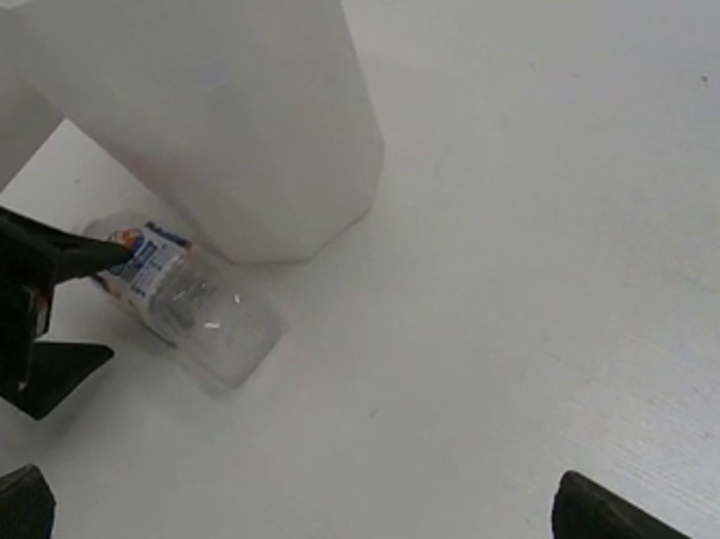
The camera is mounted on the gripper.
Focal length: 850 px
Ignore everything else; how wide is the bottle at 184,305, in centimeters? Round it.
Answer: approx. 6 centimeters
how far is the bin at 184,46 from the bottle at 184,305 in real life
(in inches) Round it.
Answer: approx. 8 inches
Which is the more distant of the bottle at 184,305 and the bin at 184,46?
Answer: the bottle
